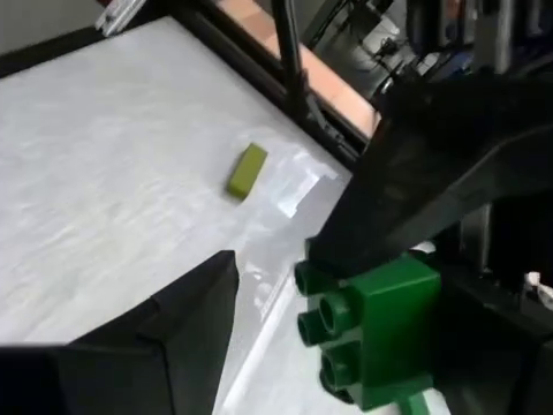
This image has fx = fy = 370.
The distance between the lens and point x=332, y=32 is 243.8 cm.
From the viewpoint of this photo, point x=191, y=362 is 7.2 cm away.
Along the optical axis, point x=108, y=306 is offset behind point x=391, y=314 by 20.6 cm.
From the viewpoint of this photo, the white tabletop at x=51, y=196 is 30.9 cm away.
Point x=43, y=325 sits 26.1 cm from the camera.
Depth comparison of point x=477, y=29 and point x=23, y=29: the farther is point x=23, y=29.
